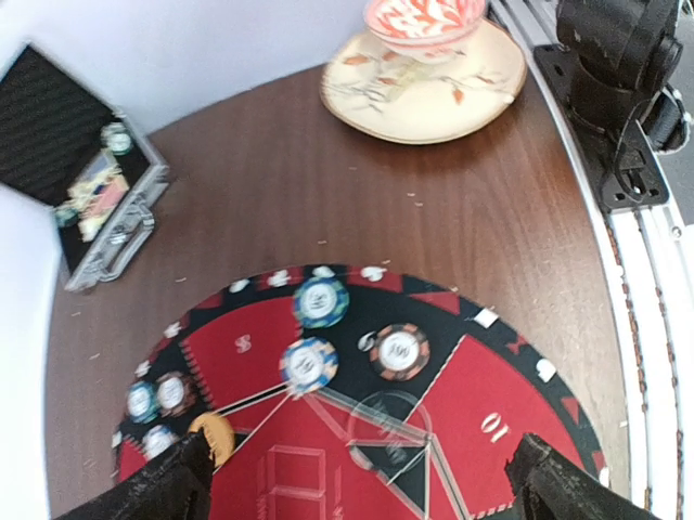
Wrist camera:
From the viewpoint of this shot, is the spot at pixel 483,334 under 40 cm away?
yes

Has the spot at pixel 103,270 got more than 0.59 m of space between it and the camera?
no

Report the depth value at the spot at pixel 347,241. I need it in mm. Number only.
305

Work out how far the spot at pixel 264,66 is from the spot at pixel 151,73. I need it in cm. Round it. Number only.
17

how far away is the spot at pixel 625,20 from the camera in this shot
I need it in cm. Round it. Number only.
14

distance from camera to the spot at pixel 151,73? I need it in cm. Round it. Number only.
43

